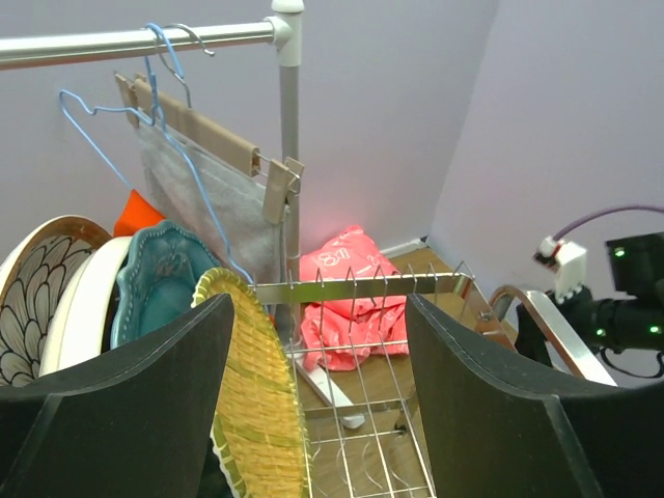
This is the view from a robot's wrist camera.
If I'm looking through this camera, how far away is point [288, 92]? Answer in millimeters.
Approximately 436 millimeters.
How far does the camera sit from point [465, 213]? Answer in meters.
The camera is 0.990 meters from point [465, 213].
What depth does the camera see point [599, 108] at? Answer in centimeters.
I'd say 66.8 centimeters.
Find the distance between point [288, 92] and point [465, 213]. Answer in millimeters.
I'd say 669 millimeters.
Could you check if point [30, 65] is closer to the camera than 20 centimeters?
no
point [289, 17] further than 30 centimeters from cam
yes
